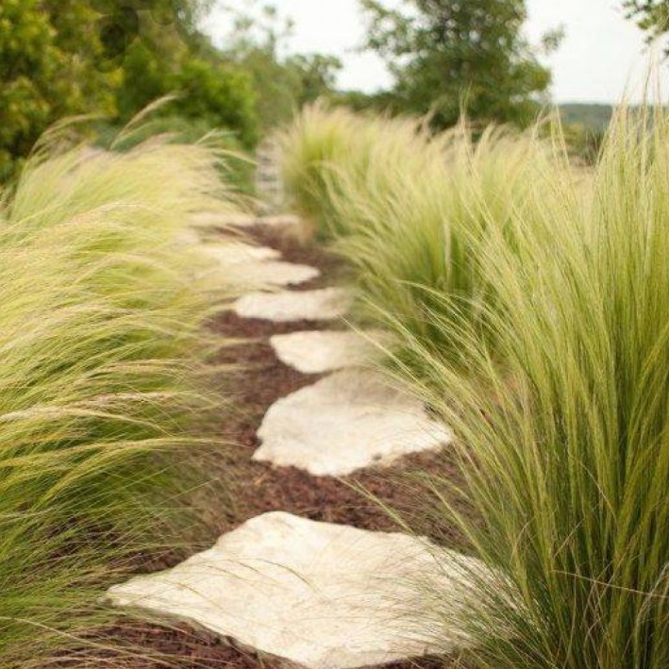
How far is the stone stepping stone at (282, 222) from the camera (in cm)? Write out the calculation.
Edges: (257, 221), (302, 221)
True size ≈ 36.4 cm
Apparent size = 302 - 257 = 45 px
Focal length ≈ 900 px
Distance = focal length × true size / apparent size = 900 × 36.4 / 45 = 728.0 cm
